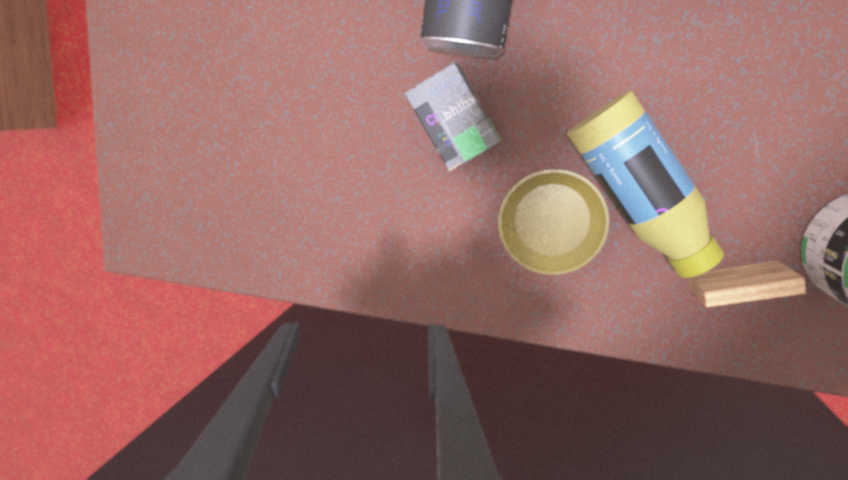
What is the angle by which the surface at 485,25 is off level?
34 deg
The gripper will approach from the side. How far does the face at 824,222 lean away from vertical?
0 deg
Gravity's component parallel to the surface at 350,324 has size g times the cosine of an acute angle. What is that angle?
0 deg
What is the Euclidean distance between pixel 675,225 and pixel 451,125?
6.0 in
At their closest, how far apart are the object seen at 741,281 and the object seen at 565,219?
2.5 in
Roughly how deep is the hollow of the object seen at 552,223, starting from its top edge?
0.4 in
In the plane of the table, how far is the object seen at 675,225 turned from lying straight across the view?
53 deg
